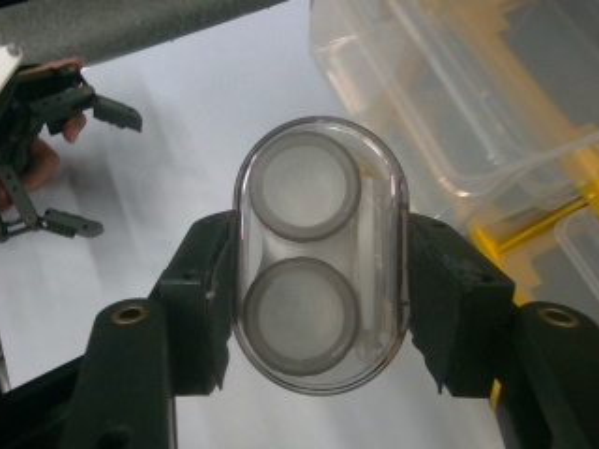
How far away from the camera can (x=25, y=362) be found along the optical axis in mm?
338

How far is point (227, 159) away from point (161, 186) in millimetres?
71

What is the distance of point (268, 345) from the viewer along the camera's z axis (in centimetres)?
8.1

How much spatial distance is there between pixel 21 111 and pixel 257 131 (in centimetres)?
21.5

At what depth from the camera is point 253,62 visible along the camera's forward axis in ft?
1.502

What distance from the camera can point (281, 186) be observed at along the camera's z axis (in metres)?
0.084

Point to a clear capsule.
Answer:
(321,253)

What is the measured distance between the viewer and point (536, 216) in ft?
0.730

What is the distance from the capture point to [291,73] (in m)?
0.454

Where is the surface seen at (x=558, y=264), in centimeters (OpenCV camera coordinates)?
(13.4, 2.1, 21.8)

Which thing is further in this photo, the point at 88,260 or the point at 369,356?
the point at 88,260

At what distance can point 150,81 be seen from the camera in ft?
1.456

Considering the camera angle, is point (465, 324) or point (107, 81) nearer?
point (465, 324)

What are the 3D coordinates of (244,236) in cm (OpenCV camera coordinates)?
(-1.2, 0.3, 8.6)

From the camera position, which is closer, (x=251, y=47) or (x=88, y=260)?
(x=88, y=260)

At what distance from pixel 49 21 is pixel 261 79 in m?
1.228

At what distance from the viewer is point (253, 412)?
33.5 cm

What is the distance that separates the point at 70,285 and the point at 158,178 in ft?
0.429
